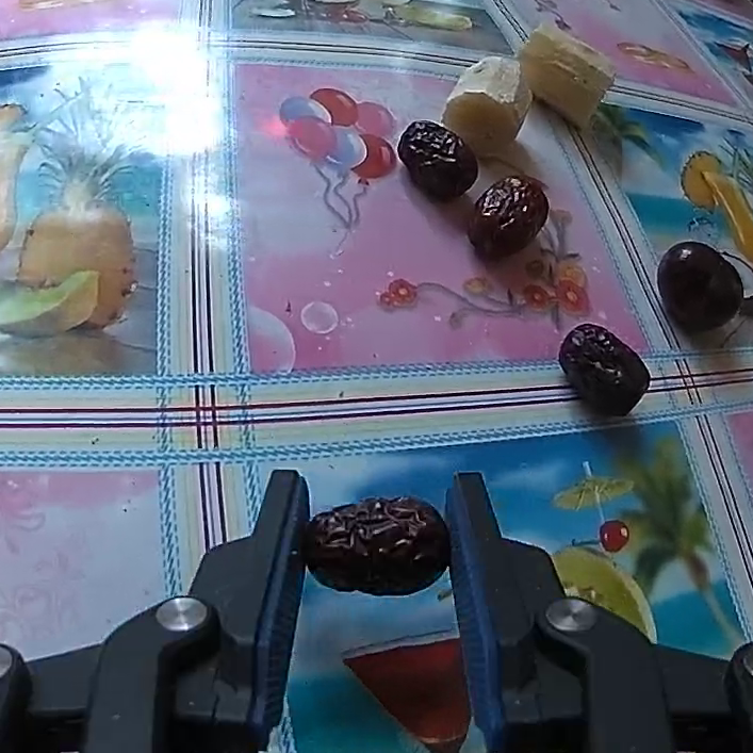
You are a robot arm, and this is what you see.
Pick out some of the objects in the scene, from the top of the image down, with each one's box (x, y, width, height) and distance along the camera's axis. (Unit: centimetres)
- white banana chunk: [518, 23, 98, 104], 23.7 cm
- white banana chunk: [443, 58, 90, 99], 20.8 cm
- dark purple grape: [396, 120, 83, 82], 19.9 cm
- dark purple grape: [468, 176, 82, 84], 18.9 cm
- dark purple grape: [657, 242, 86, 92], 19.2 cm
- dark purple grape: [558, 324, 92, 92], 16.7 cm

